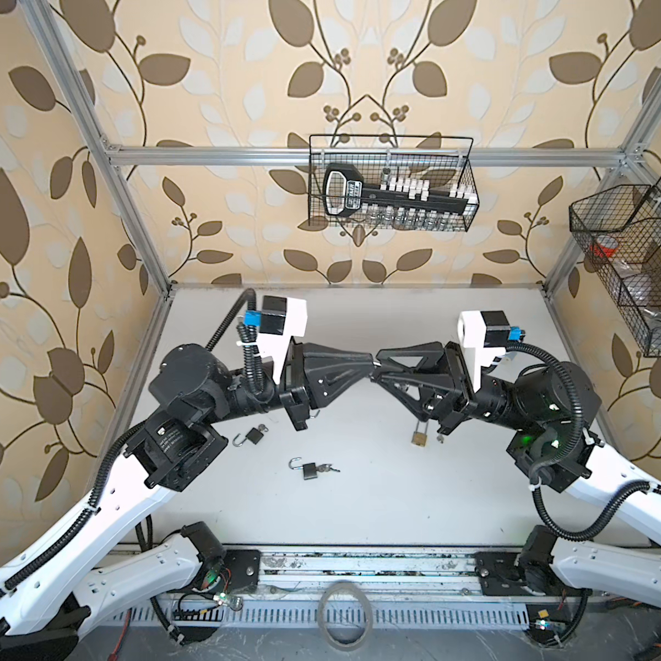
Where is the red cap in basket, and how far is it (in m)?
(605, 246), 0.890 m
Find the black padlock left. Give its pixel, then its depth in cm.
(255, 434), 93.4 cm
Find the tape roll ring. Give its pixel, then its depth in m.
(353, 588), 0.752 m
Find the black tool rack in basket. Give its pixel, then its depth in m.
(345, 194), 0.866 m
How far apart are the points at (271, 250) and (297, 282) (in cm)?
14.7
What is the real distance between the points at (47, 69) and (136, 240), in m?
0.42
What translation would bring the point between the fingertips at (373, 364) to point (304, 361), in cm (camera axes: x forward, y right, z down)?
-1.8, -8.0, -0.5
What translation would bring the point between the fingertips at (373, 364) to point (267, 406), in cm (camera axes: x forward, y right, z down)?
-1.1, -12.2, 4.6
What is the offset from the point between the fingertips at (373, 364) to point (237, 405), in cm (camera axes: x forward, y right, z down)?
-1.4, -15.6, 4.5
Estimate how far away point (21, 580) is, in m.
0.39
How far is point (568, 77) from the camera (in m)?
0.83
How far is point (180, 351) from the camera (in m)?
0.41
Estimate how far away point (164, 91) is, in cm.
85.3
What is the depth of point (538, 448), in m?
0.48
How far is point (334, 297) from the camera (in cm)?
123.4
